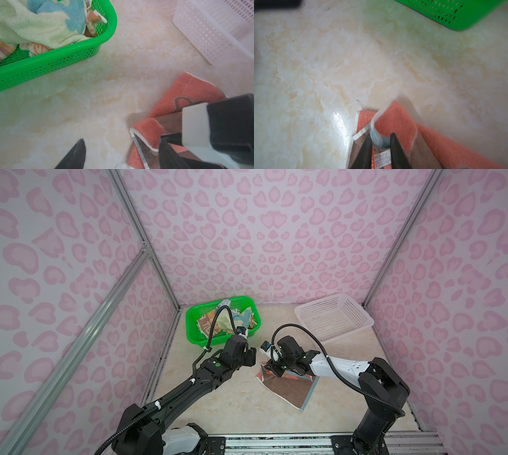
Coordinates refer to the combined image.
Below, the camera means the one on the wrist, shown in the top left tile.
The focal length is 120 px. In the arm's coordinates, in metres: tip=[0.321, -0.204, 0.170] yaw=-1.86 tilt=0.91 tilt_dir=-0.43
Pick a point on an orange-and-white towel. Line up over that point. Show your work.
Orange-and-white towel: pixel (38, 48)
Where the gripper would land: (106, 141)
Error right in the picture ≈ -0.137 m
Error up in the picture ≈ 0.148 m
Picture right, in the arm's axes = (cos(yaw), sin(yaw)) = (cos(-1.86), sin(-1.86)) = (-0.285, -0.958)
Picture up, in the arm's axes = (-sin(yaw), cos(yaw)) = (0.958, -0.285)
Move = error right × picture right + error up × picture up = -0.137 × (-0.285, -0.958) + 0.148 × (0.958, -0.285) = (0.181, 0.089) m
New position = tip + move = (0.321, -0.204) + (0.181, 0.089) = (0.502, -0.115) m
Distance to move = √(0.181² + 0.089²) = 0.202 m
Lined up to begin with (within 0.02 m)? 0.202 ≥ 0.02, so no
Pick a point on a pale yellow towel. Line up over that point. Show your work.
Pale yellow towel: pixel (17, 16)
Where the gripper would land: (106, 141)
Error right in the picture ≈ -0.149 m
Error up in the picture ≈ 0.165 m
Picture right, in the arm's axes = (cos(yaw), sin(yaw)) = (cos(-1.86), sin(-1.86)) = (-0.285, -0.958)
Picture up, in the arm's axes = (-sin(yaw), cos(yaw)) = (0.958, -0.285)
Move = error right × picture right + error up × picture up = -0.149 × (-0.285, -0.958) + 0.165 × (0.958, -0.285) = (0.201, 0.096) m
New position = tip + move = (0.321, -0.204) + (0.201, 0.096) = (0.522, -0.108) m
Distance to move = √(0.201² + 0.096²) = 0.223 m
Lined up to begin with (within 0.02 m)? 0.223 ≥ 0.02, so no
